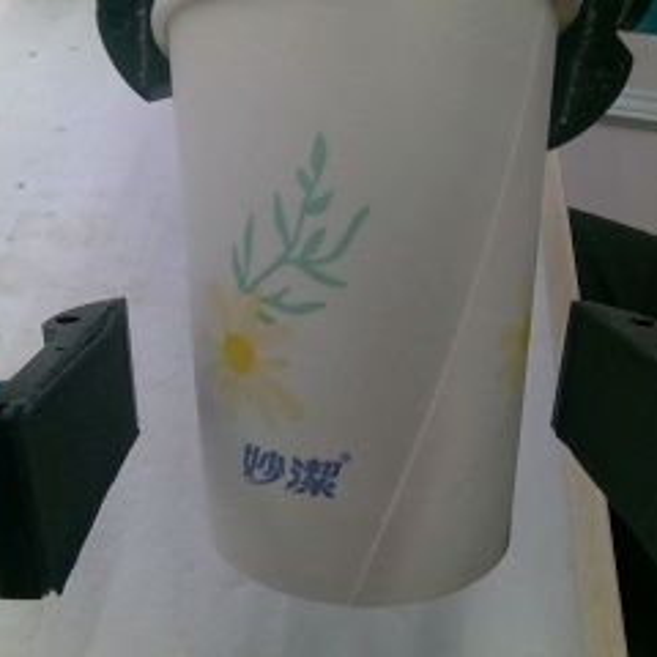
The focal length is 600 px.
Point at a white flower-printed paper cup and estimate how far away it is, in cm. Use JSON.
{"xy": [357, 299], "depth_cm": 6.6}
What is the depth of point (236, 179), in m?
0.077
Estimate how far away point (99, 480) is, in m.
0.090
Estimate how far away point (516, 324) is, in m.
0.083
